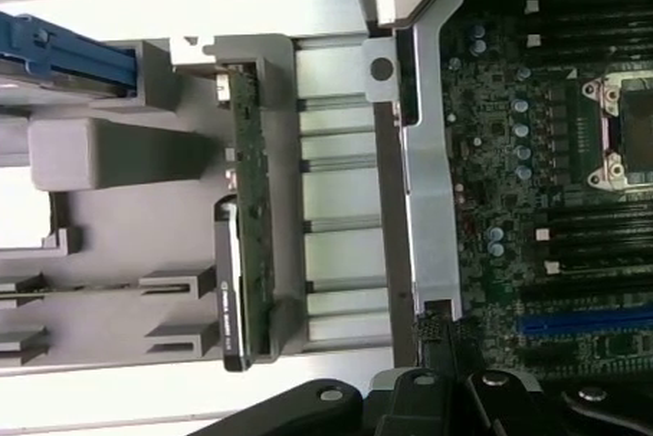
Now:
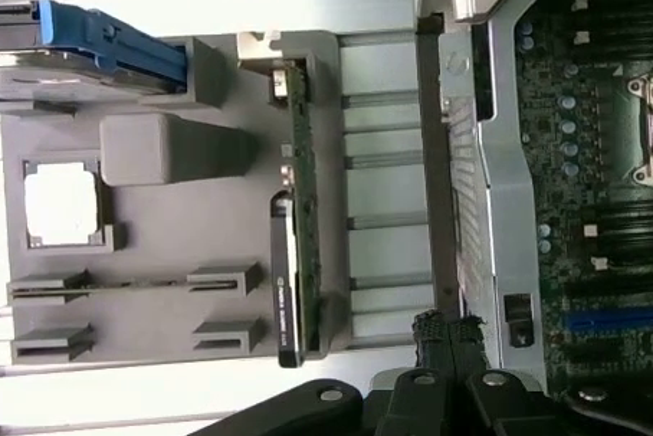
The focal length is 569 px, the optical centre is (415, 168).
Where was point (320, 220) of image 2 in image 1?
[274, 224]
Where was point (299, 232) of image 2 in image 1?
[243, 236]
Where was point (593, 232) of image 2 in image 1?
[545, 236]
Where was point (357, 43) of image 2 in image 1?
[314, 46]
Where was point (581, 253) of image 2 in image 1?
[535, 257]
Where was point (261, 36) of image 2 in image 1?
[194, 41]
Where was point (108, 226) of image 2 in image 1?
[62, 230]
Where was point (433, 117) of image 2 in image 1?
[386, 120]
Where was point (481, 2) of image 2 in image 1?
[401, 7]
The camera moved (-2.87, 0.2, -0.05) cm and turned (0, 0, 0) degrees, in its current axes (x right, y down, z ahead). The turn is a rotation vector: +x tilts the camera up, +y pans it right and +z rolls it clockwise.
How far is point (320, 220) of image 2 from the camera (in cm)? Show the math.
Match in image 1: (274, 224)
Lens distortion: small
Corrected for the turn = (274, 224) rotated by (0, 0, 0) degrees = (274, 224)
Shift in x = 274 - 320 = -46 px
Pixels from centre = 274 - 415 = -141 px
Depth = (focal length * move right - pixels from centre * move ahead) / shift = (569 * (-2.87) - (-141) * (-0.05)) / (-46) = (-1633.03 - 7.05) / (-46) = -1640.08 / (-46) = 35.7 cm
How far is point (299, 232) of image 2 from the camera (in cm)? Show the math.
Match in image 1: (243, 236)
Lens distortion: small
Corrected for the turn = (243, 236) rotated by (0, 0, 0) degrees = (243, 236)
Shift in x = 243 - 299 = -56 px
Pixels from centre = 243 - 415 = -172 px
Depth = (focal length * move right - pixels from centre * move ahead) / shift = (569 * (-2.87) - (-172) * (-0.05)) / (-56) = (-1633.03 - 8.6) / (-56) = -1641.63 / (-56) = 29.3 cm
